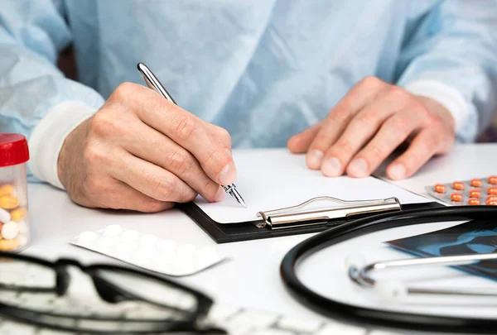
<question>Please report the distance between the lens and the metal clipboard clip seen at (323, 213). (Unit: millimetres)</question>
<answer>Around 583mm.</answer>
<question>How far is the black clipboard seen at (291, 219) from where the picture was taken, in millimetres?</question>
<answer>Around 575mm.</answer>
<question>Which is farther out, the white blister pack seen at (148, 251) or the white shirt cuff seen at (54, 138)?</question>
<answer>The white shirt cuff.</answer>
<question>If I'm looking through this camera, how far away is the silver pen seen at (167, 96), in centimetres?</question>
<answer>Around 64.8cm.</answer>
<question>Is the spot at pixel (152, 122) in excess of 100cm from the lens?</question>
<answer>No.</answer>
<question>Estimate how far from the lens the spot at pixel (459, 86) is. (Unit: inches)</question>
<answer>Around 37.5in.</answer>
